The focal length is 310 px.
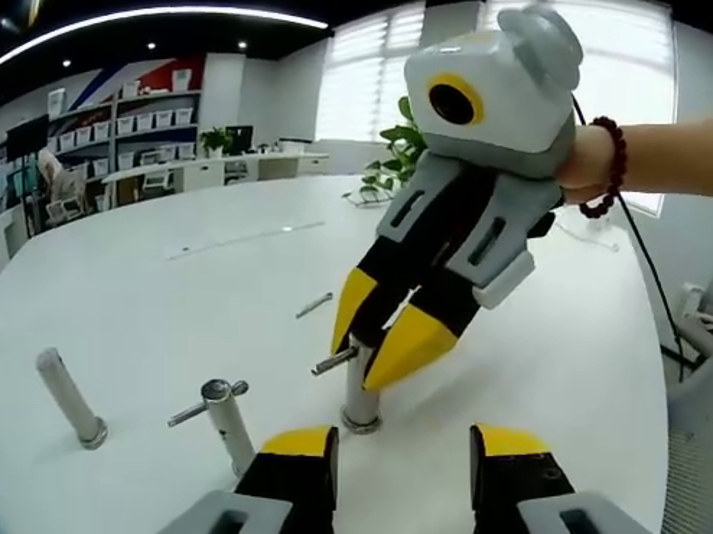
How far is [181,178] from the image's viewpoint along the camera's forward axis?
2.54 meters

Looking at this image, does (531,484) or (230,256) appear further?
(230,256)

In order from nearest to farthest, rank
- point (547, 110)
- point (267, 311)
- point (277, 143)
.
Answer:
1. point (547, 110)
2. point (267, 311)
3. point (277, 143)

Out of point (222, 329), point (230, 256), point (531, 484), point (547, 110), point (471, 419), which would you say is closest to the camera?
point (531, 484)

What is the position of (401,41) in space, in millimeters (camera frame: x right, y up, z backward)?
(404, 2596, -2753)

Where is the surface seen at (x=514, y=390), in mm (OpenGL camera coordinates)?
(116, -91, -192)

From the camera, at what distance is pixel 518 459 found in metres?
0.07

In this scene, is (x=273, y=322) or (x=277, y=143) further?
(x=277, y=143)

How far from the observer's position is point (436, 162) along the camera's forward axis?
163 millimetres

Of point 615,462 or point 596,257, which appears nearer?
point 615,462

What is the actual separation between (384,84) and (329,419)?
366.1 centimetres

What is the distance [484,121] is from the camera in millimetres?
110

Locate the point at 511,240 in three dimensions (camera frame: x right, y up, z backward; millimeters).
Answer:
(67, 13, -121)

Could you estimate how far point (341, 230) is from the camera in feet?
1.73

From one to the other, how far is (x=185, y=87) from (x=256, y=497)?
5543 millimetres

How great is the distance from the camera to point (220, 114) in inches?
172.40

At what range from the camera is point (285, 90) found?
4636 millimetres

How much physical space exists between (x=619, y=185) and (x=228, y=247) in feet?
1.50

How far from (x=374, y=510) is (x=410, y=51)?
3632 millimetres

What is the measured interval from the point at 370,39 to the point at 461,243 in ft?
13.57

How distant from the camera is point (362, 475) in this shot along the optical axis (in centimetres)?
13.2

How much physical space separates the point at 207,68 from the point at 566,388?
19.098 ft

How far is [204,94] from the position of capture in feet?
13.34
